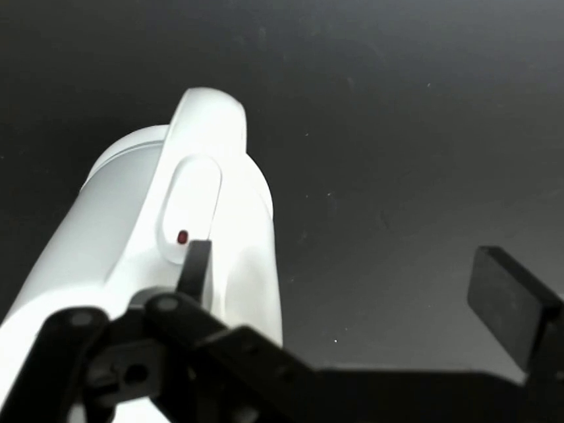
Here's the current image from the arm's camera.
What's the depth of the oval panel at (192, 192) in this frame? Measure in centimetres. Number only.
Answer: 17.6
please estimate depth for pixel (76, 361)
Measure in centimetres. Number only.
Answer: 9.2
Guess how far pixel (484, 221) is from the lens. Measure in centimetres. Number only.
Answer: 38.6
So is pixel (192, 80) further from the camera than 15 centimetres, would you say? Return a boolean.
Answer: True
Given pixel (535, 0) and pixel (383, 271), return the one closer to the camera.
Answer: pixel (535, 0)
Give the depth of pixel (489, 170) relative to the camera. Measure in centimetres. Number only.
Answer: 36.6
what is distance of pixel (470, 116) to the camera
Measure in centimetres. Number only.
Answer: 34.4
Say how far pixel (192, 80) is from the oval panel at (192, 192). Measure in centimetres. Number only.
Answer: 16.0
